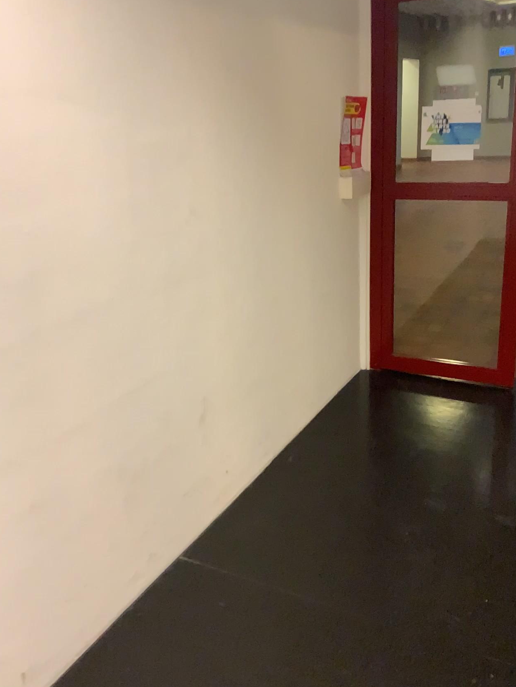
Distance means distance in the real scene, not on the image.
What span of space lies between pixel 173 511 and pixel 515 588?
1171mm

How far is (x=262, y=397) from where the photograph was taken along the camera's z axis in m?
2.88

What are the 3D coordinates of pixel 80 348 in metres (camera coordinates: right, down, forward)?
(-0.49, 0.01, 1.84)

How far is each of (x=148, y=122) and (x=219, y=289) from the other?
70cm

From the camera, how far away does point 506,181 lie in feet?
10.7

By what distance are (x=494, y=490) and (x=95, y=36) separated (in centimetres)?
220

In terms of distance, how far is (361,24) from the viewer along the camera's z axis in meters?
3.26

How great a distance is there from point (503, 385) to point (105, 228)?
2.50m

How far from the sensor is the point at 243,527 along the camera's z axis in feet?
8.33

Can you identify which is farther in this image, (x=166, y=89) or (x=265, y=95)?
(x=265, y=95)

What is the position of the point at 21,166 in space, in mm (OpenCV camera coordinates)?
(-564, -424, 1568)

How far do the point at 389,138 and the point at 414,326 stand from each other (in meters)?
1.49

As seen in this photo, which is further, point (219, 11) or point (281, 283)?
point (281, 283)

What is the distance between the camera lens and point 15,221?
158cm

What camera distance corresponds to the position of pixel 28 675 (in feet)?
5.98

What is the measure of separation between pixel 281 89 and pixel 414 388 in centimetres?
180

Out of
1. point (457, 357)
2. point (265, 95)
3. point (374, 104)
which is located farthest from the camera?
point (457, 357)

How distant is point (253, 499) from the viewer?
2.72 meters

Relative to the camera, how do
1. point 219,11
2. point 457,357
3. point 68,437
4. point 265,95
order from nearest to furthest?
point 68,437
point 219,11
point 265,95
point 457,357

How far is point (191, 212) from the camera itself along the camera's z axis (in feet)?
7.31

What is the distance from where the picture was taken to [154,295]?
2.12 m

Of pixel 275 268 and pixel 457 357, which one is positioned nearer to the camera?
pixel 275 268

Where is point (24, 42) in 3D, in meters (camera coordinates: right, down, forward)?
(-0.55, -0.70, 1.52)
